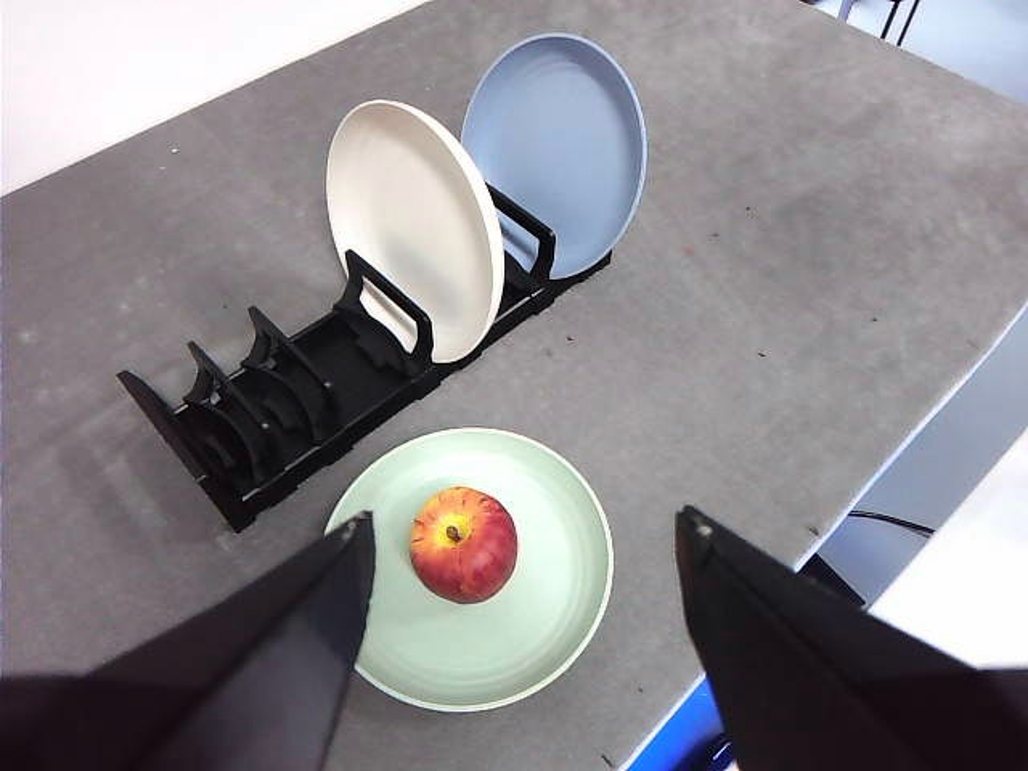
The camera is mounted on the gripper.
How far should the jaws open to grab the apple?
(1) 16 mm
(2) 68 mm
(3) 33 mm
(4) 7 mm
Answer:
2
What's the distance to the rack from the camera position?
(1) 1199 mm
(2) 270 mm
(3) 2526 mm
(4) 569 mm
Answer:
4
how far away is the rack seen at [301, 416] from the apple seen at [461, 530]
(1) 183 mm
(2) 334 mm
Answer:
1
